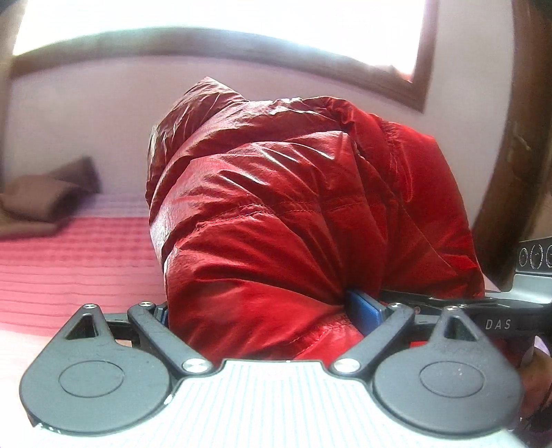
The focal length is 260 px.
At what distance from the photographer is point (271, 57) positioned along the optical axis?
1.372 ft

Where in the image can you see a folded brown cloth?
(45, 203)

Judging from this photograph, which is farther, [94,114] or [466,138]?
[466,138]

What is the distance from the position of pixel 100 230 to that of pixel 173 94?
292 millimetres

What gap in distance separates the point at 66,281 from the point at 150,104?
0.343m

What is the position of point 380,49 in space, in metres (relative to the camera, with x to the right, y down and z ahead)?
(0.250, -0.429, 0.457)

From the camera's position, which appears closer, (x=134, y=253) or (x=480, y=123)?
(x=134, y=253)

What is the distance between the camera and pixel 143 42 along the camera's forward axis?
0.339 meters

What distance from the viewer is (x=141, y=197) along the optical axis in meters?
0.482

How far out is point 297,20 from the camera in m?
0.415

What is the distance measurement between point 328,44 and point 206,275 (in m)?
0.561

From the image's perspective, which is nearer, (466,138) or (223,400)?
(223,400)

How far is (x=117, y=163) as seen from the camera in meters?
0.432

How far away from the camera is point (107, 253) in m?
0.361

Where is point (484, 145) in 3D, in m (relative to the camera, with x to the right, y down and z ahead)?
(0.756, -0.308, 0.658)

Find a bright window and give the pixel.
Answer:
[206,20]

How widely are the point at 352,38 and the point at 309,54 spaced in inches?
5.42

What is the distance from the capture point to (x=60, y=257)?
1.046ft

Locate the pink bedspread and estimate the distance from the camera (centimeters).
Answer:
[69,265], 31.0 centimeters

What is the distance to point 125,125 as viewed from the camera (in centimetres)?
40.3
